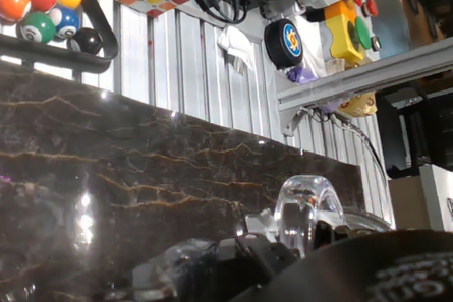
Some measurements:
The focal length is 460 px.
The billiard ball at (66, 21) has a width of 0.8 inches.
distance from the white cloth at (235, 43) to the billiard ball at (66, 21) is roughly 10.3 inches
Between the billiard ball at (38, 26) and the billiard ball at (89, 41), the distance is 1.8 inches.
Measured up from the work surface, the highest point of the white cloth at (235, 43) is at 0.8 inches.
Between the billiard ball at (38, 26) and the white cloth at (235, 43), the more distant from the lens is the white cloth.
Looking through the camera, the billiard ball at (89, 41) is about 15.3 inches away.
